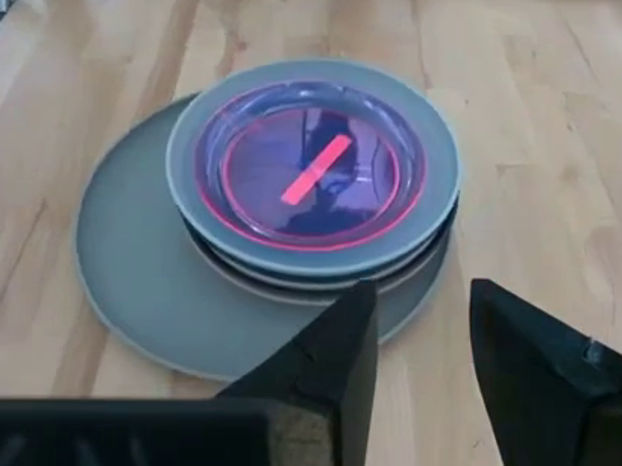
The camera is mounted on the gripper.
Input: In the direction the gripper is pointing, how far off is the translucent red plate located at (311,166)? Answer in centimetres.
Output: 22.9 cm.
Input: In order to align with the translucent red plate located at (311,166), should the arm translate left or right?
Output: Left.
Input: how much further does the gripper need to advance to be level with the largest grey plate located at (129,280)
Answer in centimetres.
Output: 17.7 cm.
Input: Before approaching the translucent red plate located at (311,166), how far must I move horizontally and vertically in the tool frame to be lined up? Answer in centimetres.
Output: 5.3 cm to the left, 3.2 cm down.
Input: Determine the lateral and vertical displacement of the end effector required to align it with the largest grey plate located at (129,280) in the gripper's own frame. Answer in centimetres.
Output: 16.4 cm to the left, 9.2 cm down.
